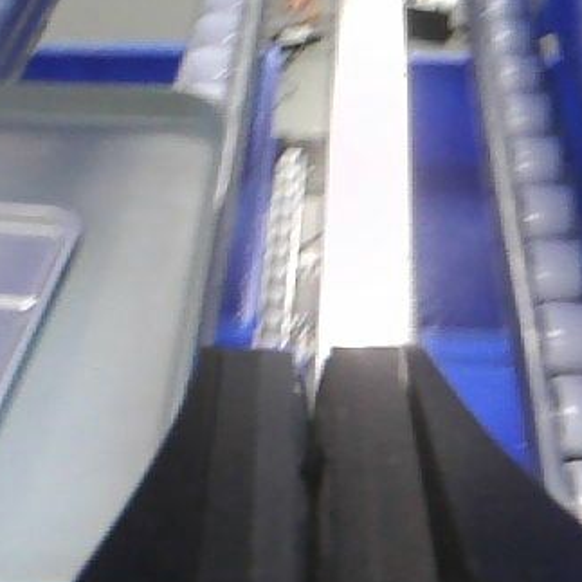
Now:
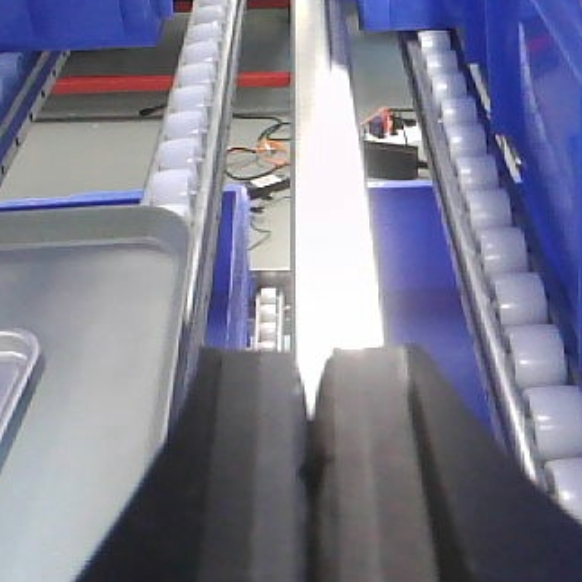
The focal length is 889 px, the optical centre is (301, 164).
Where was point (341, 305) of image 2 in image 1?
[372, 207]
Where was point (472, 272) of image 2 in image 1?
[503, 178]
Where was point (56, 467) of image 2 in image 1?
[92, 345]
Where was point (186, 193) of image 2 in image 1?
[223, 74]
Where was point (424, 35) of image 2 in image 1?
out of view
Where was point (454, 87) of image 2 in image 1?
out of view
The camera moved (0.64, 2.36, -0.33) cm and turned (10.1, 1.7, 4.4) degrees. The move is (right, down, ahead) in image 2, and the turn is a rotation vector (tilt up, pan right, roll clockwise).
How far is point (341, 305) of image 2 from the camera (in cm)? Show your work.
In image 1: (372, 207)
Lens distortion: small
Without the rotation = (372, 207) rotated by (-10.1, -1.7, -4.4) degrees = (356, 362)
Parallax in y = 362 − 305 = 57 px
Pixels from centre = 362 − 164 = 198 px
Depth = (focal length × move down − pixels from centre × move ahead) / parallax = (889 × 2.36 − 198 × (-0.33)) / 57 = (2098.04 − (-65.34)) / 57 = 2163.38 / 57 = 38.0 cm
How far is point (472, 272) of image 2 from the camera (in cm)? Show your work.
In image 1: (503, 178)
Lens distortion: small
Without the rotation = (503, 178) rotated by (-10.1, -1.7, -4.4) degrees = (485, 321)
Parallax in y = 321 − 272 = 49 px
Pixels from centre = 321 − 164 = 157 px
Depth = (focal length × move down − pixels from centre × move ahead) / parallax = (889 × 2.36 − 157 × (-0.33)) / 49 = (2098.04 − (-51.81)) / 49 = 2149.85 / 49 = 43.9 cm
